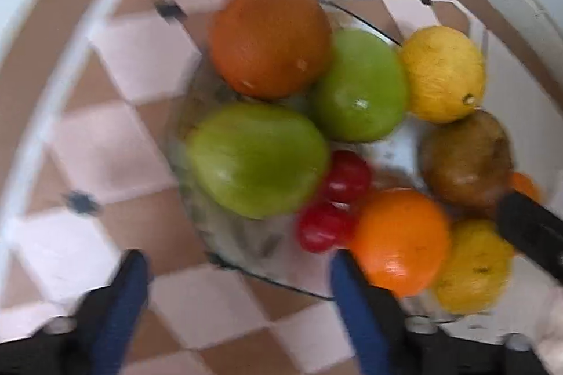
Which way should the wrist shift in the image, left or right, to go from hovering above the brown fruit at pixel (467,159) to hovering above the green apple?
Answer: Left.
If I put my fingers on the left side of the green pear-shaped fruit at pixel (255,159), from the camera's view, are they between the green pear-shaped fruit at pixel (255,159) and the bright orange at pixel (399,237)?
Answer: No.
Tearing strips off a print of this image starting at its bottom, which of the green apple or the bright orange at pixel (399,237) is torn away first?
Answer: The bright orange.
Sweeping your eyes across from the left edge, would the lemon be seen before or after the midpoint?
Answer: After.
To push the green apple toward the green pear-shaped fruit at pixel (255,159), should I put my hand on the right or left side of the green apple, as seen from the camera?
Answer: Right.
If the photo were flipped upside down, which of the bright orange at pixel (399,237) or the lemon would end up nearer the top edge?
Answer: The bright orange.
